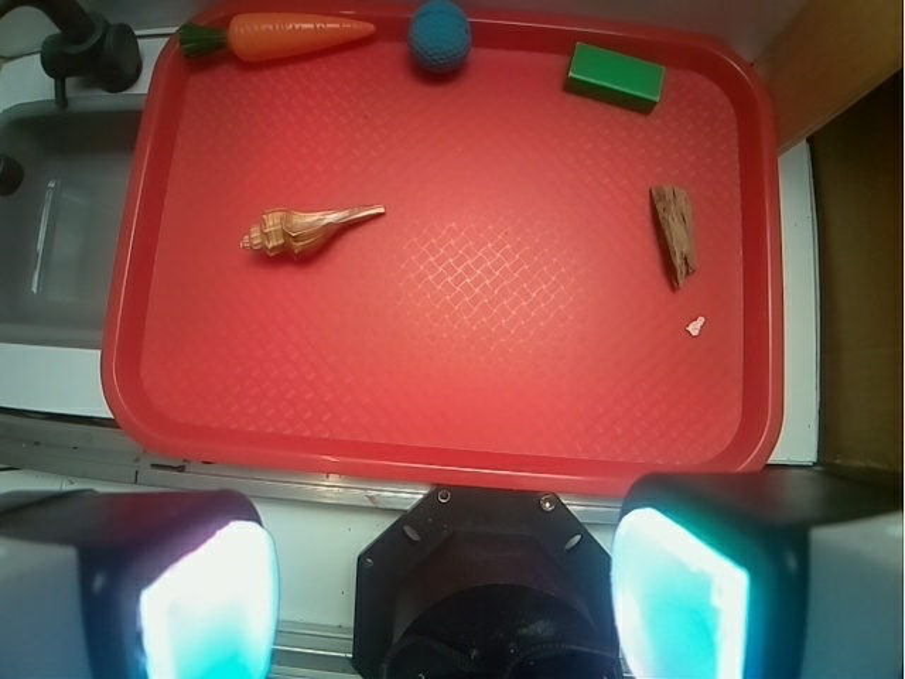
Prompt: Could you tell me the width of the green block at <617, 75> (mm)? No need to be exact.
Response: ~33 mm

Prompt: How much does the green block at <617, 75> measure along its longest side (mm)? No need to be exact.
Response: ~61 mm

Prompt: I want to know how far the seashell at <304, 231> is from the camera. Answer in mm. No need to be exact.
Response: ~279 mm

